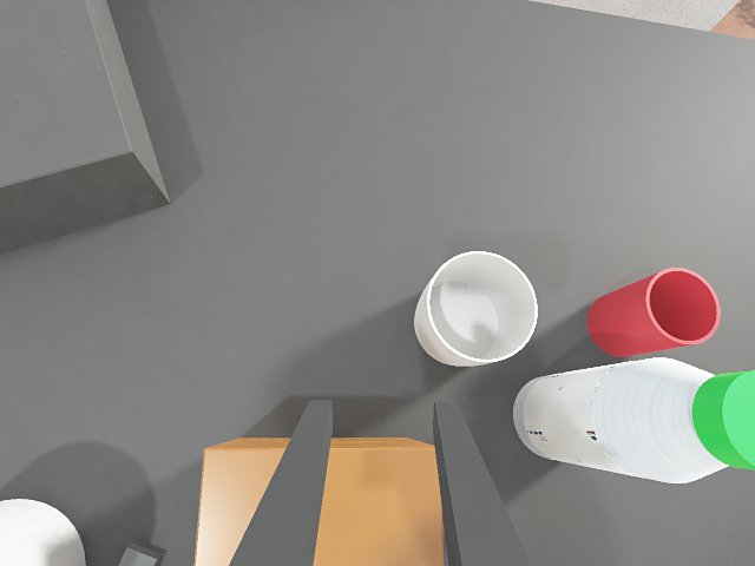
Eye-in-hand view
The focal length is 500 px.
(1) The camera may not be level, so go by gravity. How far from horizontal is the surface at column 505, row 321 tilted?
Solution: 85 deg
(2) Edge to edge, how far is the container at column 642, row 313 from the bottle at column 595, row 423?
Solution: 3 cm
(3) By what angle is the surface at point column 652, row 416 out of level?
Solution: 70 deg
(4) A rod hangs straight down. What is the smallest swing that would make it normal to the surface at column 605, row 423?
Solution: 90 deg
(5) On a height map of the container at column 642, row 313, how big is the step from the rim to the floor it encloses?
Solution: 6 cm
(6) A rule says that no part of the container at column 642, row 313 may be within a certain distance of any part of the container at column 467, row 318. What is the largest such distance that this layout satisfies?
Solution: 6 cm
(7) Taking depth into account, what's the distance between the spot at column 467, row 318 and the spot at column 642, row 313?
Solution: 9 cm
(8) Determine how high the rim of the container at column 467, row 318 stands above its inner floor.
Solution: 5 cm
